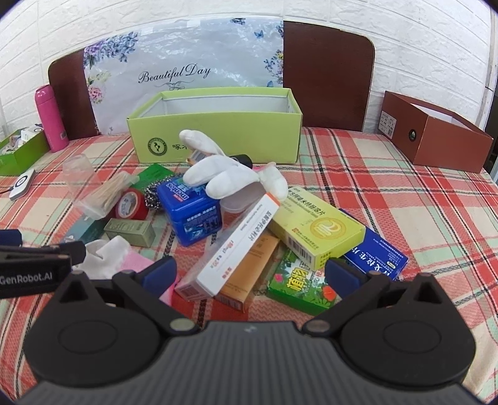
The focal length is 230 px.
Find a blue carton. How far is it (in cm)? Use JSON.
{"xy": [194, 215], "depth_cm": 22.9}
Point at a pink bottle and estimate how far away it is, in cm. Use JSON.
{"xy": [58, 128], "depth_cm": 45.2}
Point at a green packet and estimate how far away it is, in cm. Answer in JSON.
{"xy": [299, 287], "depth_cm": 19.2}
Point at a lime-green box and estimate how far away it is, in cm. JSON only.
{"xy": [256, 122], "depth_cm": 32.5}
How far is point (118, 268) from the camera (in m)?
0.177
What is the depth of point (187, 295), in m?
0.180
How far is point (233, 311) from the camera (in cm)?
19.1
